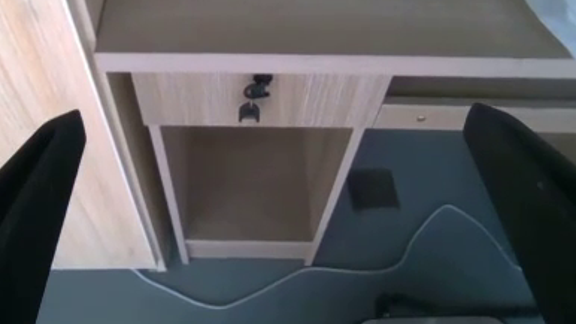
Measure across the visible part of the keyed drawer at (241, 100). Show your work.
True size: about 29.2 cm
Endpoints: (139, 100), (381, 100)
Size in pixels = 381 - 139 = 242 px
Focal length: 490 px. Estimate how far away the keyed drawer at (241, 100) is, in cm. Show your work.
Depth = focal length * true size / size in pixels = 490 * 29.2 / 242 = 59.1 cm
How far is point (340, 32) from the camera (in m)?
0.529
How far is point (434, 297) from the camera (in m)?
1.085
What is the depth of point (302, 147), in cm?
114.2
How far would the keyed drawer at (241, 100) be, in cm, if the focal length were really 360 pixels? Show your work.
Depth = focal length * true size / size in pixels = 360 * 29.2 / 242 = 43.4 cm
